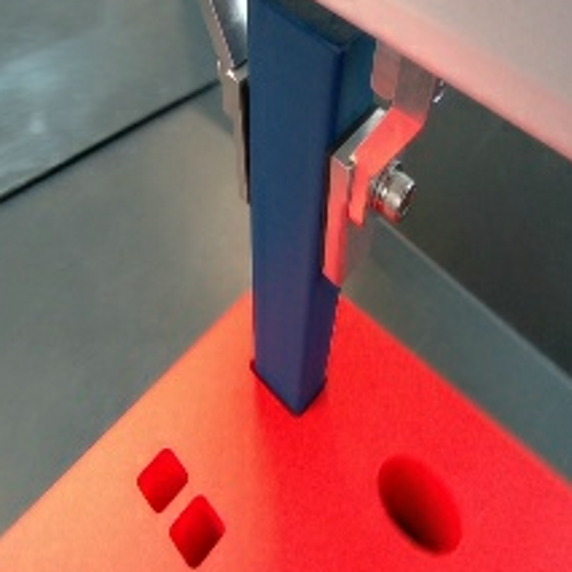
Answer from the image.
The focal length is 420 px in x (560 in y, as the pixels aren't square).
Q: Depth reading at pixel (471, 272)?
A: ~29.6 cm.
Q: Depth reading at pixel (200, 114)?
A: ~44.0 cm.
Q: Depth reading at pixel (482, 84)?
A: ~7.0 cm.
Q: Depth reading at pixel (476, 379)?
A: ~26.3 cm.
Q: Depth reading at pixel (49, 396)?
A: ~26.4 cm.
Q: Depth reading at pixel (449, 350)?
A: ~27.5 cm.
